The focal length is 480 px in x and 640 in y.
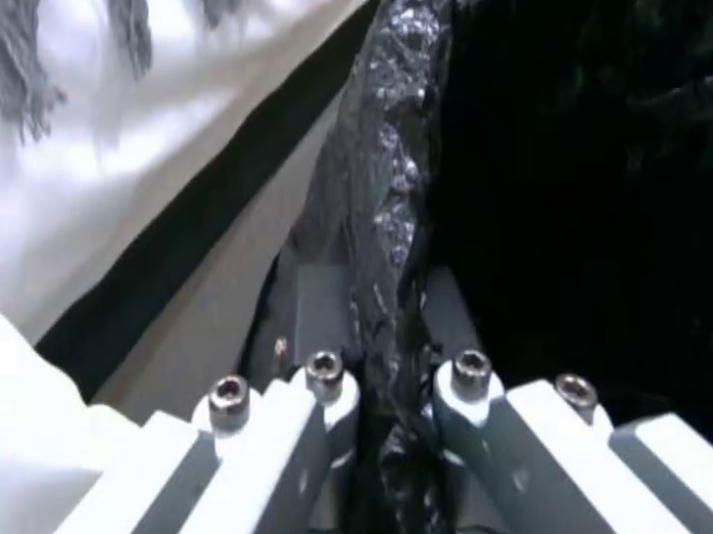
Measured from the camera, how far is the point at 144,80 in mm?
271

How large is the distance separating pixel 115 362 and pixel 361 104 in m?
0.321

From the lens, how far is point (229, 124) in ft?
1.225

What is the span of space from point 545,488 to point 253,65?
33.8cm

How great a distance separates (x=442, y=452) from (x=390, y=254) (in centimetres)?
3.2

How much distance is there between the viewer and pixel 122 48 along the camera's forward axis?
254 mm

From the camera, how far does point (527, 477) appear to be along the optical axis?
0.079 metres

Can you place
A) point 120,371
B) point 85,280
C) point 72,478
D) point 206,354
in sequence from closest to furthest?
point 72,478
point 85,280
point 120,371
point 206,354

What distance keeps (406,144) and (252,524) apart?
2.79 inches

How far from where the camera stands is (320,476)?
0.088m

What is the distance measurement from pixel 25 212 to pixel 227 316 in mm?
269

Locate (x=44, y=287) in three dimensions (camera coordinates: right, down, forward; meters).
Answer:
(-0.169, 0.008, 0.247)

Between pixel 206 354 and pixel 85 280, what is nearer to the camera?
pixel 85 280

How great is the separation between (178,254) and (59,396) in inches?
9.16

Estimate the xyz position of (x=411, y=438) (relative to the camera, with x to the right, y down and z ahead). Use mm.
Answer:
(11, 25, 95)

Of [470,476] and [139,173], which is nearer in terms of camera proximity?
[470,476]

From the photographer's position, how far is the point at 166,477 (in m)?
0.071

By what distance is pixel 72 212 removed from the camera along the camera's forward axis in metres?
0.248

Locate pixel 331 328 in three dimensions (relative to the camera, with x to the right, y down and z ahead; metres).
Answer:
(-0.006, 0.010, 0.103)

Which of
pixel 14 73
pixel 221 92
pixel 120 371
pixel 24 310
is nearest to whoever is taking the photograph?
pixel 14 73

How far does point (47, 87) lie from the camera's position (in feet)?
0.714

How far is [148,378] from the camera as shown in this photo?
439 mm

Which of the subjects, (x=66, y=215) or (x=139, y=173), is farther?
(x=139, y=173)
